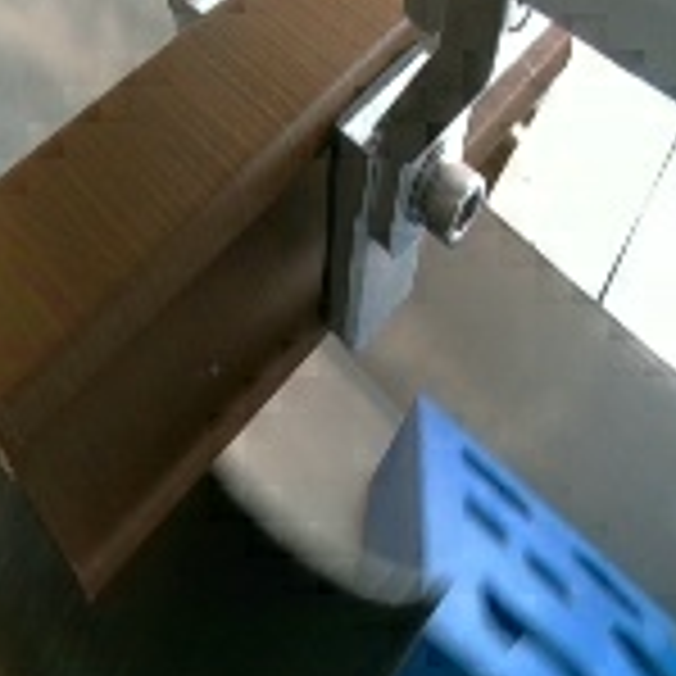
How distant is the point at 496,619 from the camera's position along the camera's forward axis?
0.853ft

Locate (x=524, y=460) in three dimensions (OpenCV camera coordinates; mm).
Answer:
(143, 72, 561)

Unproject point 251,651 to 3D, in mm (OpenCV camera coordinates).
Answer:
(-20, 55, 162)

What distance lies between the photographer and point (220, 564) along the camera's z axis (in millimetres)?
167

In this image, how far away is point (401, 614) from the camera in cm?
14.8

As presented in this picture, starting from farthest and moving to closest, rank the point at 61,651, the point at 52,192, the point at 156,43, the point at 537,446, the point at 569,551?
the point at 537,446 → the point at 156,43 → the point at 569,551 → the point at 61,651 → the point at 52,192

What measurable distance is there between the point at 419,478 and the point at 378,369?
11.69 inches

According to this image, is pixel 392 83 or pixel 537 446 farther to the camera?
pixel 537 446

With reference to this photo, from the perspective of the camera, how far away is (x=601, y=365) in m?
0.559

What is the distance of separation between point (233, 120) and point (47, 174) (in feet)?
0.096

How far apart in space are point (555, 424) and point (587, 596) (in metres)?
0.227

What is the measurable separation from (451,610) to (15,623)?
0.415ft

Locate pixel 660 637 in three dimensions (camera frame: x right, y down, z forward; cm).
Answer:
(16.7, 11.8, 38.0)

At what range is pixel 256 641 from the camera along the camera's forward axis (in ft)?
0.531

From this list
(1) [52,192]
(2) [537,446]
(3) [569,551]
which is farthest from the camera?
(2) [537,446]

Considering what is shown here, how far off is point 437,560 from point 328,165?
0.496 feet

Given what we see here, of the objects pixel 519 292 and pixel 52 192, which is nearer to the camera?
pixel 52 192

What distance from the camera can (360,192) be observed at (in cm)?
11.8

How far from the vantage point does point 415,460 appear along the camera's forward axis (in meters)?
0.339

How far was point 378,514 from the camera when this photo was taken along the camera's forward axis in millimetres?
357

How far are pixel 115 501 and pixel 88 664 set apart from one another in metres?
0.071

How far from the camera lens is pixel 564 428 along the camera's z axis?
55.8 cm

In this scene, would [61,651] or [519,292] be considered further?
[519,292]
